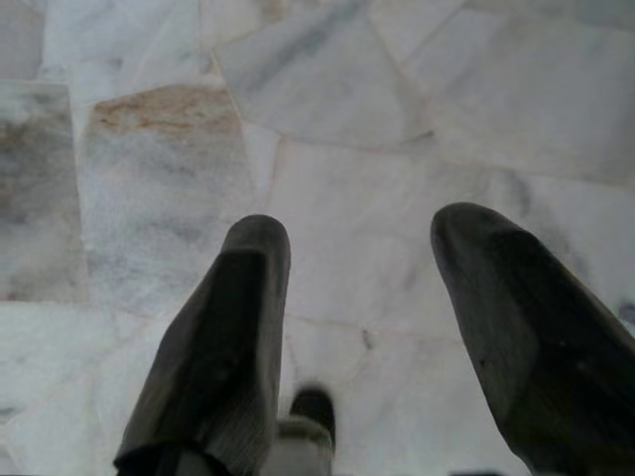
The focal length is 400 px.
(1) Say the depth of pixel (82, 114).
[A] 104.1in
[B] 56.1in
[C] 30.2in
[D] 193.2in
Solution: [C]
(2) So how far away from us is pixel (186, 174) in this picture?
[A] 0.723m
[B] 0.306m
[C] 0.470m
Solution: [A]
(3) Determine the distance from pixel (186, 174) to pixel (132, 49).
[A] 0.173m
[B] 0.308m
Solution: [B]
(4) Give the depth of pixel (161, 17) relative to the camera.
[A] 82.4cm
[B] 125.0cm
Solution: [A]
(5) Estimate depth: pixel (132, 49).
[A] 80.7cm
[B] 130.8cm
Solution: [A]
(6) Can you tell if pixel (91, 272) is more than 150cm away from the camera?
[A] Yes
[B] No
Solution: [B]
